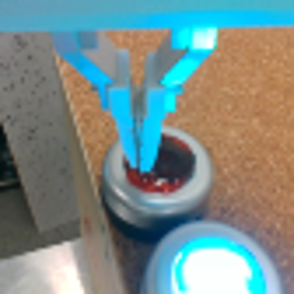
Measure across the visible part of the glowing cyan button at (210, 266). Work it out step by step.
Actual span ≈ 4.0 cm
Opposite edges: (173, 266), (257, 266)
Apparent span = 257 - 173 = 84 px
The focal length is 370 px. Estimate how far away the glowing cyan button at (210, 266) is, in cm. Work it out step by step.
Depth = focal length · actual span / apparent span = 370 · 4.0 / 84 = 17.6 cm
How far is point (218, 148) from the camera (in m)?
0.278
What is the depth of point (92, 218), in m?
0.319
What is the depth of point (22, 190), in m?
1.781
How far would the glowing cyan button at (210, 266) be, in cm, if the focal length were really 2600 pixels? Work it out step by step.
Depth = focal length · actual span / apparent span = 2600 · 4.0 / 84 = 123.8 cm
